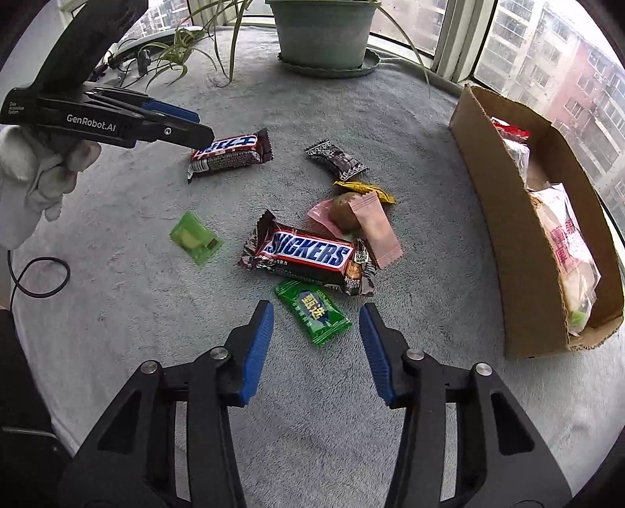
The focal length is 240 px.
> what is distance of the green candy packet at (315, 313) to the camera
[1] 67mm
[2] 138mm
[2]
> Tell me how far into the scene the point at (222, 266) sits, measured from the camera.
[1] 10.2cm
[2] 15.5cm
[2]
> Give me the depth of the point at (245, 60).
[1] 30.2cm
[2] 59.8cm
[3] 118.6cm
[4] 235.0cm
[1]
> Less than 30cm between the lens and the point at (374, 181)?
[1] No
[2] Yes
[2]
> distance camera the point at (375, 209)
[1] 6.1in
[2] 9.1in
[1]
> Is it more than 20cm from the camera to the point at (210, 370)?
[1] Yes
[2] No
[2]
